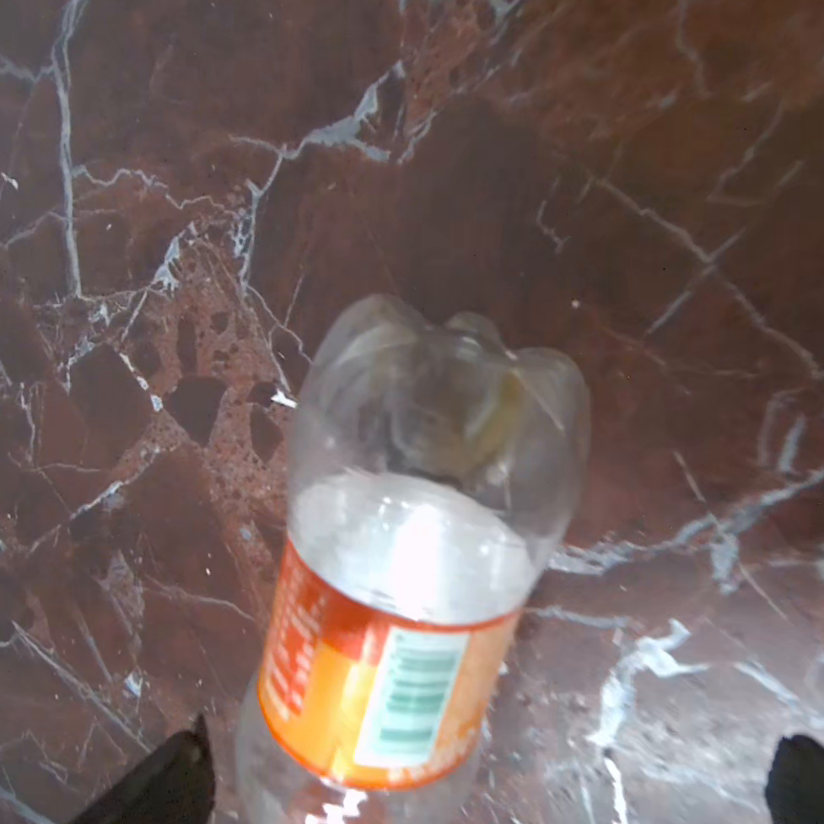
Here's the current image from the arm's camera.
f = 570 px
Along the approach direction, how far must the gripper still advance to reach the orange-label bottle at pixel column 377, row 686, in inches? 0.7 in in the pointing direction.
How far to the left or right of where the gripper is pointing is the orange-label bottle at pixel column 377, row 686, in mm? My estimate is 19 mm to the left.
